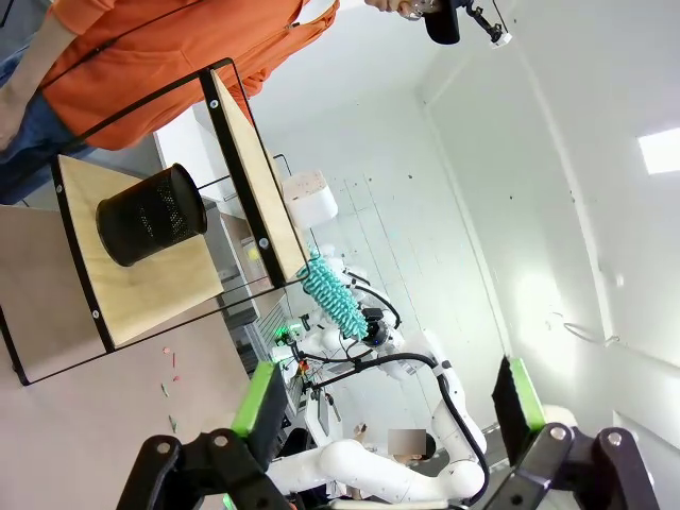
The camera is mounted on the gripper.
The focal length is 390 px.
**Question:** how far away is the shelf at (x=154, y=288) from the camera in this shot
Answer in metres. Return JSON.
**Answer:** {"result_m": 0.4}

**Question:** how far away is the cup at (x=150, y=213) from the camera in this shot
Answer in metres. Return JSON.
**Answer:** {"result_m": 0.4}

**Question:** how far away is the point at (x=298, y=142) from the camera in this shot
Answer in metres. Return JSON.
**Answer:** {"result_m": 3.5}

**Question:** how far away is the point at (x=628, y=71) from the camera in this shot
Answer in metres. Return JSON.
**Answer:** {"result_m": 1.2}

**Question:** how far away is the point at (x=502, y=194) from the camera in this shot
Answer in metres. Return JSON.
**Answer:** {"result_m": 2.7}

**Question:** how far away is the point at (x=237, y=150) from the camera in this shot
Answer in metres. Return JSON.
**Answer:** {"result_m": 0.3}

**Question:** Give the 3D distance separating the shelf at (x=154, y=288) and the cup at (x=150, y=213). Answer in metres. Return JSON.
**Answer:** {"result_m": 0.1}

